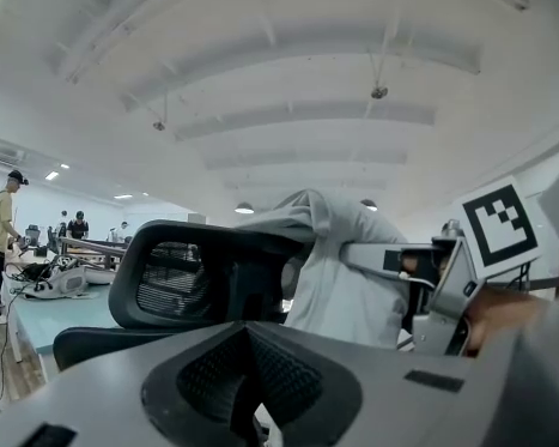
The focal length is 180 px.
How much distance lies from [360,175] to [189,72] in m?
4.683

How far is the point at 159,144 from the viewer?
3509 mm

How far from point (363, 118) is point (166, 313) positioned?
156.74 inches

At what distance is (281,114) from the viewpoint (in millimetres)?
3253

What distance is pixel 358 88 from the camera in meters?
2.493

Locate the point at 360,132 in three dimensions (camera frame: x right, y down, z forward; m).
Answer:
(1.715, -1.855, 3.482)

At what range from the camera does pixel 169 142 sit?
372.1 centimetres

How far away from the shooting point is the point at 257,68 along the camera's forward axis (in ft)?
7.246

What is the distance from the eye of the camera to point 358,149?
4.044 metres

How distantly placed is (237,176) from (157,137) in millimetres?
2590

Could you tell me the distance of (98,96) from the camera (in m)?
1.820

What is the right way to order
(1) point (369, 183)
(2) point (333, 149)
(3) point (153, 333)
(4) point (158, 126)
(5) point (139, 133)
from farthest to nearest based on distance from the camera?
(1) point (369, 183) > (2) point (333, 149) > (5) point (139, 133) > (4) point (158, 126) > (3) point (153, 333)

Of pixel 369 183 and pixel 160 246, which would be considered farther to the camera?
pixel 369 183

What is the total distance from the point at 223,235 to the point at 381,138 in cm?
443.4

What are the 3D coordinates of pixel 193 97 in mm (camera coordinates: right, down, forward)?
(-1432, -2277, 2615)

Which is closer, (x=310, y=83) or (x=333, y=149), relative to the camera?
(x=310, y=83)

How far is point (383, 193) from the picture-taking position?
556.0 cm
